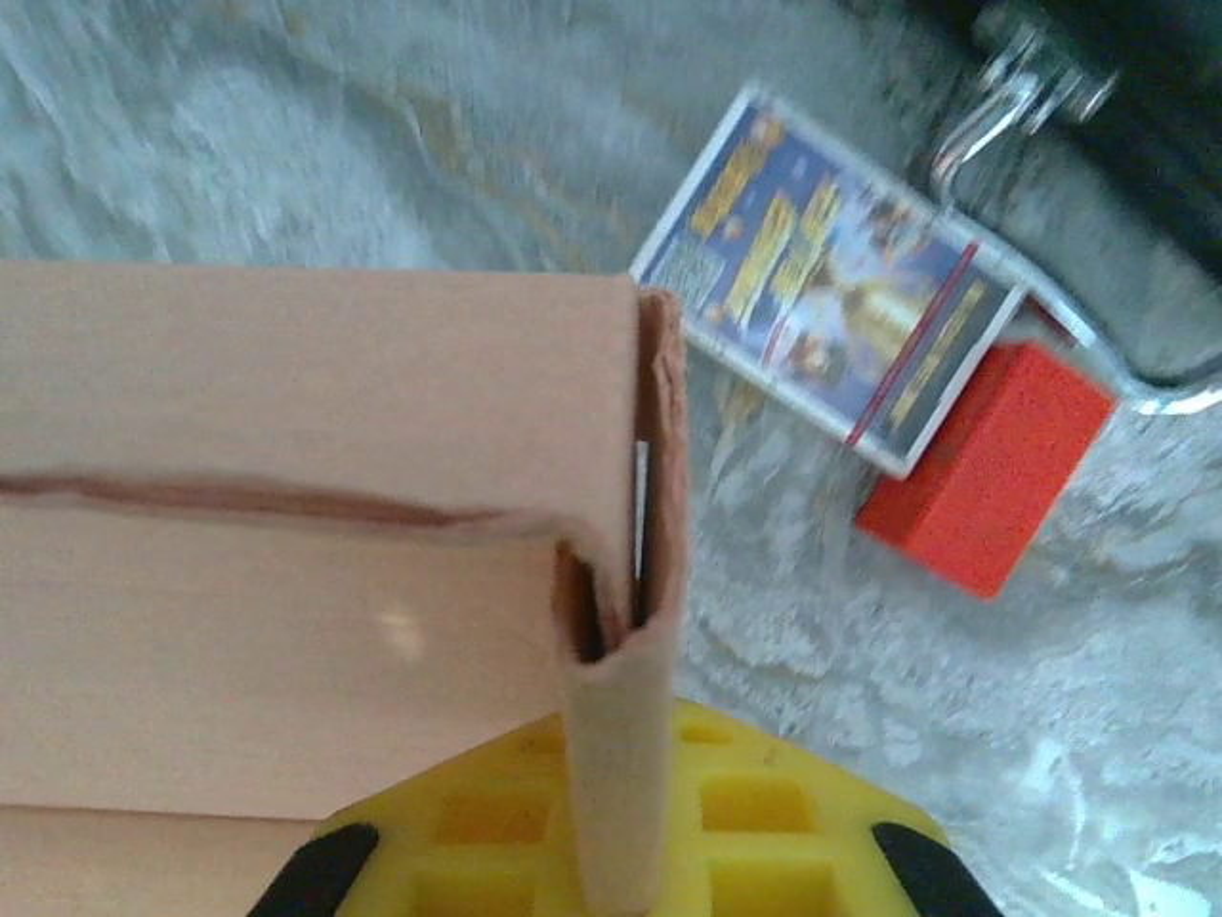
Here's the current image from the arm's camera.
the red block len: 2.3 in
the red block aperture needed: 1.3 in
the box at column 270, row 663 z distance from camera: 4.1 in
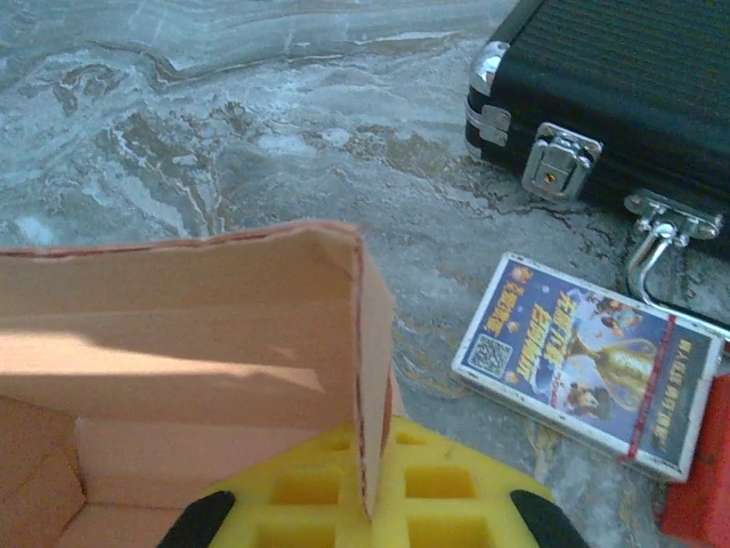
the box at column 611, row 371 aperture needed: 2.4 in
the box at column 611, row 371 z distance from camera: 6.7 in
